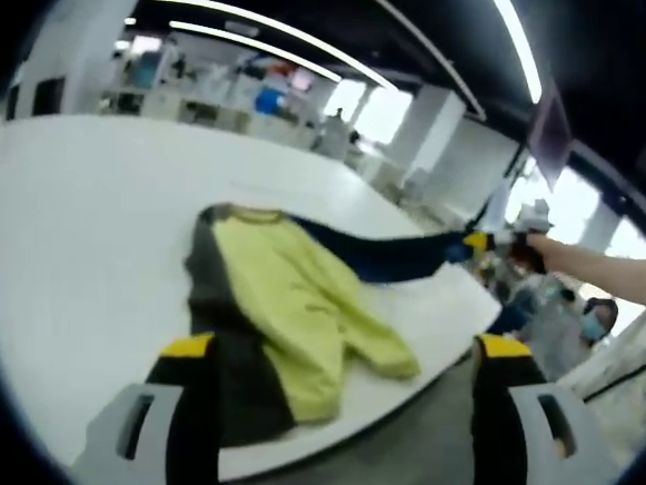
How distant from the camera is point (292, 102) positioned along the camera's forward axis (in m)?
4.673

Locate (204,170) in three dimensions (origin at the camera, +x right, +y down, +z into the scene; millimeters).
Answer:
(-326, -191, 565)

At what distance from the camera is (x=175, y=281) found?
0.271 metres

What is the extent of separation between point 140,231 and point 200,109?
15.603 feet

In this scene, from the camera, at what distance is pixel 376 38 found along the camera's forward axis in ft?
9.530

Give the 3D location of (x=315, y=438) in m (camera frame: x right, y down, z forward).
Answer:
(-0.013, 0.200, 0.181)

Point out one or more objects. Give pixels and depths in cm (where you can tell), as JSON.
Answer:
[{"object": "yellow-and-dark garment", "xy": [279, 313], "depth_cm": 27.3}, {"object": "large white table", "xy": [79, 224]}]

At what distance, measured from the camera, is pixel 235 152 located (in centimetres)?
77.9

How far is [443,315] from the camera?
46.2cm

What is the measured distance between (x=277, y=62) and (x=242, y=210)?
6.113 meters

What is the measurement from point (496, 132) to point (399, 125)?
209.2 centimetres

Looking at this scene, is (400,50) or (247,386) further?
(400,50)

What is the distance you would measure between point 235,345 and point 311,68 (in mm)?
6477

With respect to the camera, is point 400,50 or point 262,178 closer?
point 262,178

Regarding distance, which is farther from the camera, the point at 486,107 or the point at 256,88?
the point at 486,107

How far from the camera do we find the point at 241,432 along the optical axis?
0.518 feet

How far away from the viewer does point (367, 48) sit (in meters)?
3.465

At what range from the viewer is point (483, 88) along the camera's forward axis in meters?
2.679
